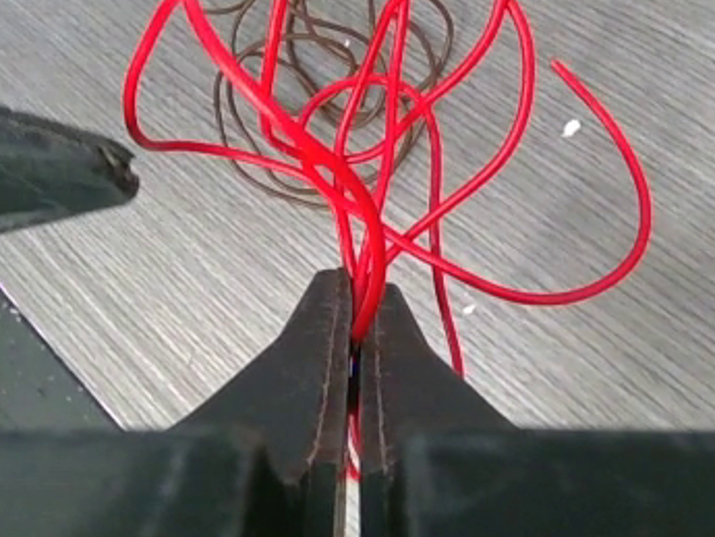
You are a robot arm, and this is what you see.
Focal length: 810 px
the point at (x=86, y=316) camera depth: 13 in
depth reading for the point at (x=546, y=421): 9 in
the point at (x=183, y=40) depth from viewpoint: 12 in
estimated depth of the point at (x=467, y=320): 10 in
